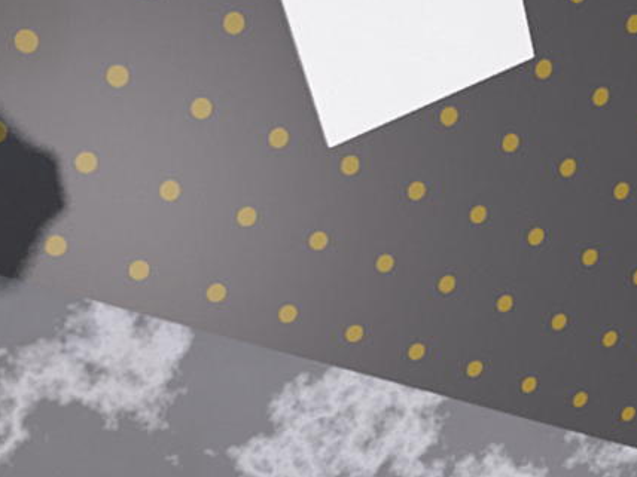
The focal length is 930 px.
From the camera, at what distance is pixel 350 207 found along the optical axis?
259mm

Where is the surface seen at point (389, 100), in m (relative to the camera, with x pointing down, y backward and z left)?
(-0.037, -0.252, -0.019)

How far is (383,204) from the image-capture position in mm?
263

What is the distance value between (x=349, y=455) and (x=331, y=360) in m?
0.034

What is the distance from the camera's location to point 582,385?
0.311m

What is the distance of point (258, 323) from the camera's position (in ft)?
0.850

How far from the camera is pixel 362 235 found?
263mm

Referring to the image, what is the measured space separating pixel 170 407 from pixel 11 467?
4.5 cm

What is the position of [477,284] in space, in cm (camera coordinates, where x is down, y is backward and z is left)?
(1.4, -28.3, -4.8)

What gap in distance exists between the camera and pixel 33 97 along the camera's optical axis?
0.719 feet

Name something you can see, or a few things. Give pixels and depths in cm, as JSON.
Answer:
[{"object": "tile", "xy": [393, 5], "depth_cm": 24.4}]

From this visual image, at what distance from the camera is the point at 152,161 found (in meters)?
0.234

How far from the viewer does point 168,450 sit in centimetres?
26.1
